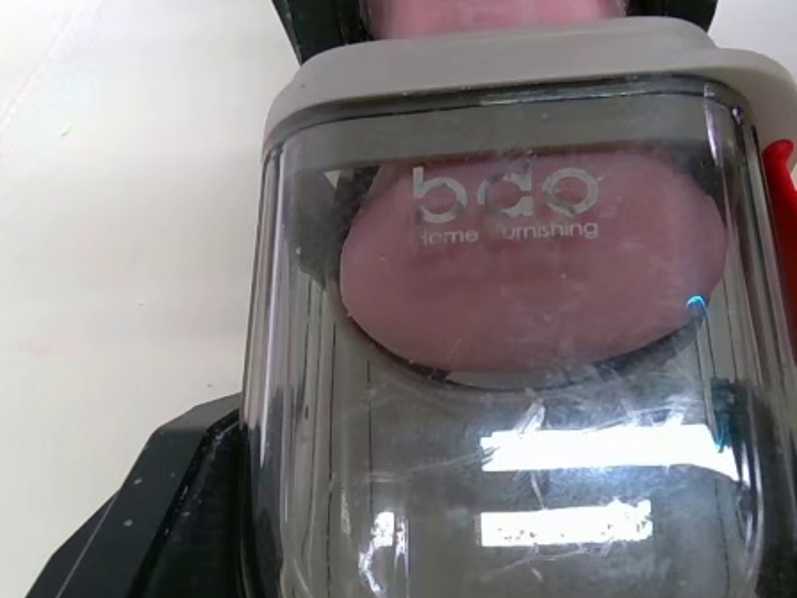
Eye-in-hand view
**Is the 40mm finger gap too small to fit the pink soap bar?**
no

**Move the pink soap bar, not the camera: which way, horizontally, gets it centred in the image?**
left

